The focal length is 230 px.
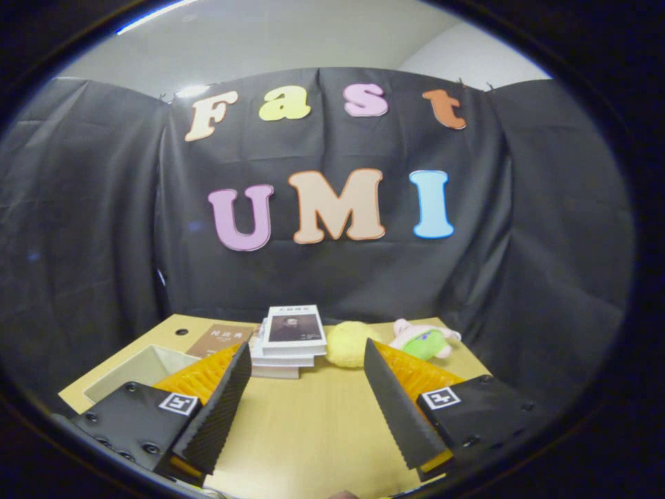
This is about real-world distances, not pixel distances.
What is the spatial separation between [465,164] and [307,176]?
695 mm

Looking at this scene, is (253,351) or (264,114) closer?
(253,351)

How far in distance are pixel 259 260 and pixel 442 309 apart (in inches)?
33.70

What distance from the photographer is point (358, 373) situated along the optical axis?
1.763 ft

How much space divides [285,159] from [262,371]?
90.4cm

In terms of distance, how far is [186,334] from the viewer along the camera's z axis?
689mm

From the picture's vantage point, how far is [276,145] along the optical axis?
0.881 m

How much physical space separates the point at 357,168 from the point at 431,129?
1.367ft

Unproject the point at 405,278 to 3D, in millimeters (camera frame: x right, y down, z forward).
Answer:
(305, 133, 905)

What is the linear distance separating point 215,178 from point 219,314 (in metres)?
0.767

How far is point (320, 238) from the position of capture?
0.926 meters

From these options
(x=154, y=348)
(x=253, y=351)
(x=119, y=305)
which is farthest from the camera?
(x=119, y=305)

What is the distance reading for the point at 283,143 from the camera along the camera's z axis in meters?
0.878

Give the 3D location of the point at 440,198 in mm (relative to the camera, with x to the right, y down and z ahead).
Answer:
(447, -241, 843)

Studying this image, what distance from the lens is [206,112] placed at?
2.868 ft

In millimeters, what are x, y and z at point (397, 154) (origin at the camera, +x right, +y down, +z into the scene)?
(278, -447, 840)

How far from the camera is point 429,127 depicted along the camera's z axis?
2.620 feet

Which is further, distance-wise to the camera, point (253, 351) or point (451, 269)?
point (451, 269)

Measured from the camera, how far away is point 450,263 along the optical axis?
33.86 inches

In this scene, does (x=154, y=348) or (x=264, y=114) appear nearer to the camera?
(x=154, y=348)

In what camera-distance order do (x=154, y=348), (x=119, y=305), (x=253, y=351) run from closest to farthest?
(x=154, y=348)
(x=253, y=351)
(x=119, y=305)

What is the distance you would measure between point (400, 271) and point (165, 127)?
1538mm

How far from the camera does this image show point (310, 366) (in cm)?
53.0
